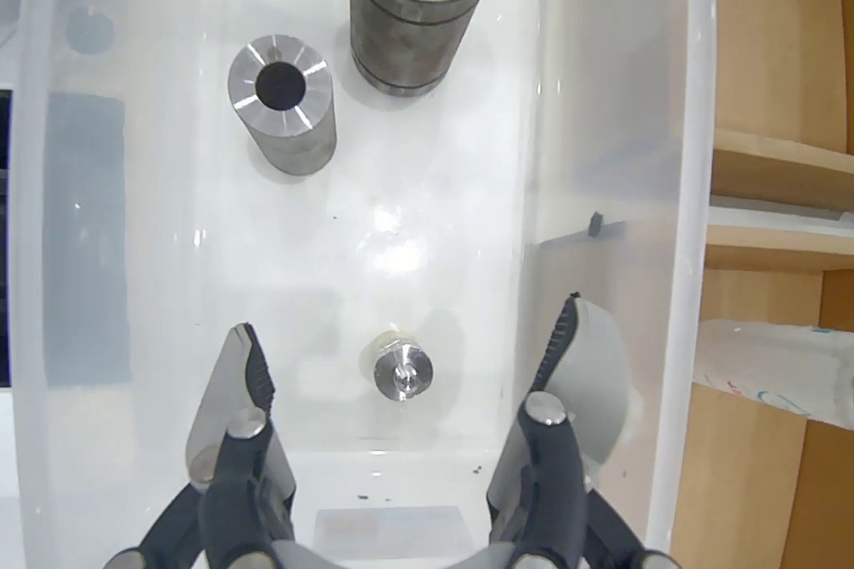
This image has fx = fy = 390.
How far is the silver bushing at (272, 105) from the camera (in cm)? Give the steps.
Real size ~ 3.6 cm
Edges: (233, 109), (332, 101)
Size in pixels = sqrt((332 - 233)**2 + (109 - 101)**2) = 99 px
Depth = focal length * real size / size in pixels = 390 * 3.6 / 99 = 14.2 cm
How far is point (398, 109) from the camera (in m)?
0.194
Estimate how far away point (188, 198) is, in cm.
18.6
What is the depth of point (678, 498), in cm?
23.3
